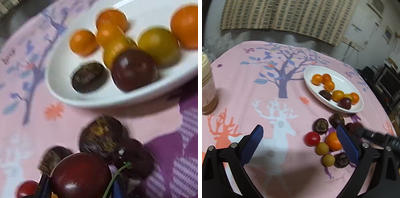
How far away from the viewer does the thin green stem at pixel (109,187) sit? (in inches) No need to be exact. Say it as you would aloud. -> four inches
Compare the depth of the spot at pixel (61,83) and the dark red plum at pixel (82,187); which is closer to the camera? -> the dark red plum at pixel (82,187)
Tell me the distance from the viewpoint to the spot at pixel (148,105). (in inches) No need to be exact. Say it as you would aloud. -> seven inches
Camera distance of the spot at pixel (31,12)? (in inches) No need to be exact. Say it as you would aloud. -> forty-three inches
